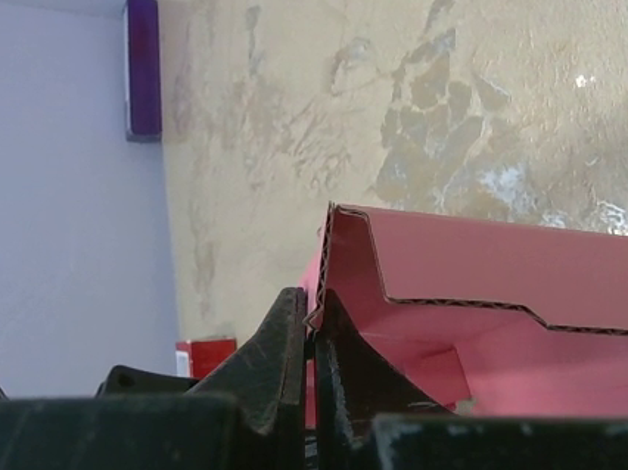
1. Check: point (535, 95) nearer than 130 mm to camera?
no
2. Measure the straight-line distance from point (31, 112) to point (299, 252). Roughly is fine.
531 mm
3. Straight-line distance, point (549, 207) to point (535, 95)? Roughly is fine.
Roughly 40 mm.
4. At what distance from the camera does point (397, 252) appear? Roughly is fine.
Close to 108 mm.
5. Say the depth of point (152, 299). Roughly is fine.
It's roughly 747 mm from the lens.
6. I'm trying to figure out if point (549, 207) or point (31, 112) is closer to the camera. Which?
Point (549, 207) is closer to the camera.
